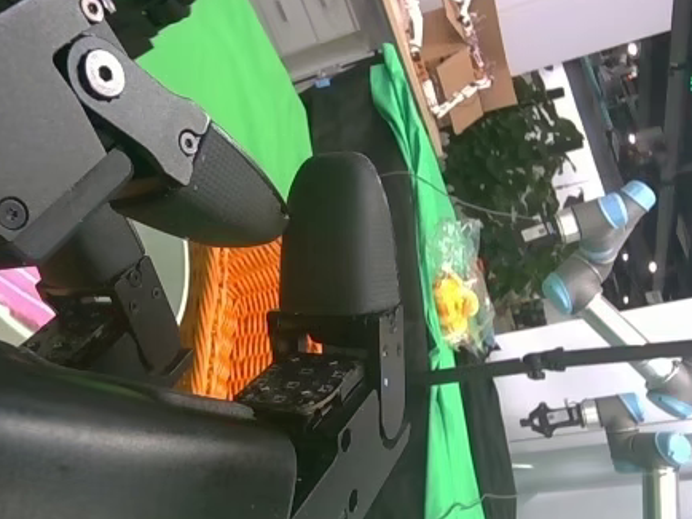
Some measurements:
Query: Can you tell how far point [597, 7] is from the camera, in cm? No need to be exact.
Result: About 253 centimetres.
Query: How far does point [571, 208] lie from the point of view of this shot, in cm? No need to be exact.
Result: About 134 centimetres.
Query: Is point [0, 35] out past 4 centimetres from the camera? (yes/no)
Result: Yes.
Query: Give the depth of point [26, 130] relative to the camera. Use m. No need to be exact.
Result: About 0.09 metres.
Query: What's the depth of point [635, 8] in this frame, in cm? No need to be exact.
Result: About 255 centimetres.
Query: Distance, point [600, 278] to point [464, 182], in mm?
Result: About 2945 millimetres.
